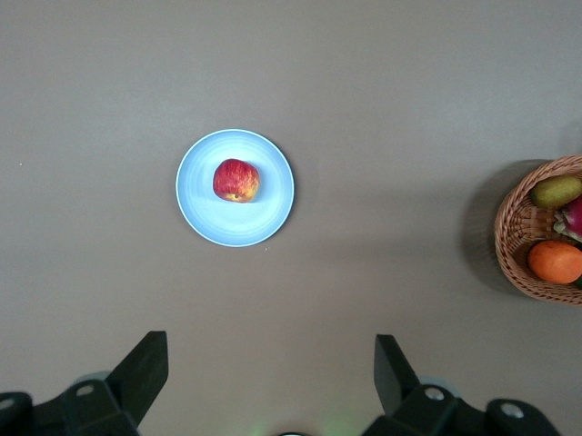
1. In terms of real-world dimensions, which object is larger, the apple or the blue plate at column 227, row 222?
The blue plate.
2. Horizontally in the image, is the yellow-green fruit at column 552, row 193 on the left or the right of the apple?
Right.
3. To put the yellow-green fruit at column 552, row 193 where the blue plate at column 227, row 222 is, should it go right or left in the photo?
Left.
